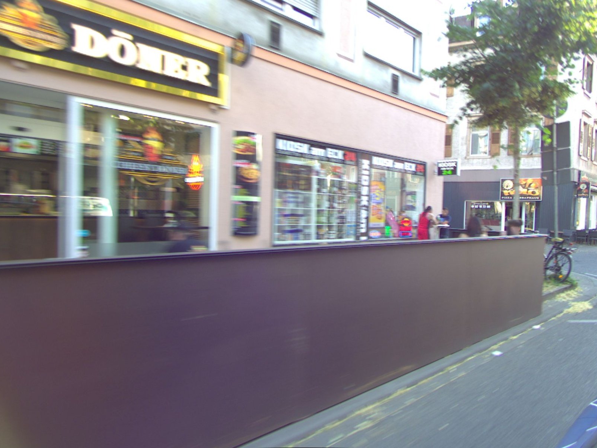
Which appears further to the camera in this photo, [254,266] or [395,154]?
[395,154]

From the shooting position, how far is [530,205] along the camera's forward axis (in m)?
22.7

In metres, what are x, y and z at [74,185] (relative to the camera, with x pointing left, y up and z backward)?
(3.28, 0.54, -5.48)

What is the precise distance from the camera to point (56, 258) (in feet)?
5.62

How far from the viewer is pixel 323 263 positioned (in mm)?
8808

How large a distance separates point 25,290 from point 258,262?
3828 mm

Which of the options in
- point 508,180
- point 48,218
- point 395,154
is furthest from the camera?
point 508,180

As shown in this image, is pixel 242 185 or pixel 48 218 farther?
pixel 48 218

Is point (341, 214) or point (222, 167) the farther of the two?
point (341, 214)

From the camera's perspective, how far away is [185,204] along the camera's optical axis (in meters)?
8.94

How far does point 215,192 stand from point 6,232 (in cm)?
397

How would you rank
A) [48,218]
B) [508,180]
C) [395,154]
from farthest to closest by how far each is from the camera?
[508,180]
[395,154]
[48,218]

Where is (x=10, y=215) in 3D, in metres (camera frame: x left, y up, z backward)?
(5.36, 0.15, -6.99)

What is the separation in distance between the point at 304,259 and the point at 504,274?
4.39 m

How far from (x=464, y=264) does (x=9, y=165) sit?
10.3 m

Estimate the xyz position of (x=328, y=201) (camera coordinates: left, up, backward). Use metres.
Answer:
(-0.72, 0.52, -8.82)

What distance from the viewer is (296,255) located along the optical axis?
8.26 meters

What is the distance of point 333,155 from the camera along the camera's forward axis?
8784 millimetres

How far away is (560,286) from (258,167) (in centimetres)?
638

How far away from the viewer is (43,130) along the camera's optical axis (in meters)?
5.78

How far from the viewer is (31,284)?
17.4 feet

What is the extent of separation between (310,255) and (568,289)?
17.4 ft

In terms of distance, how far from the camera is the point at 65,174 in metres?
9.71
